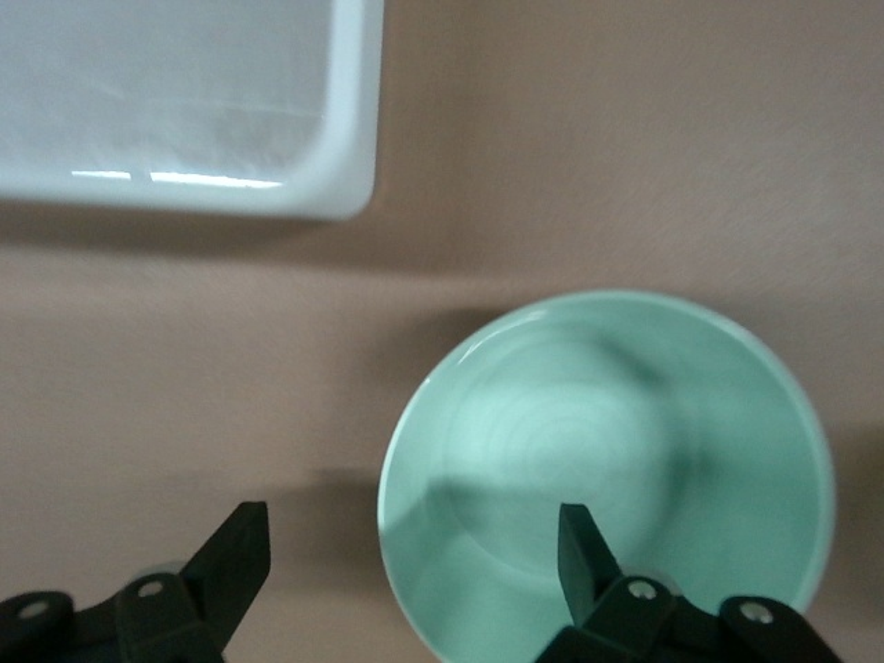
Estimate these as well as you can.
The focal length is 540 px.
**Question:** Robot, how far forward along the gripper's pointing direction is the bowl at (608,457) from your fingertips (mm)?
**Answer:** ~26 millimeters

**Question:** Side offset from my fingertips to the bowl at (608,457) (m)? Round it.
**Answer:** 0.07 meters right

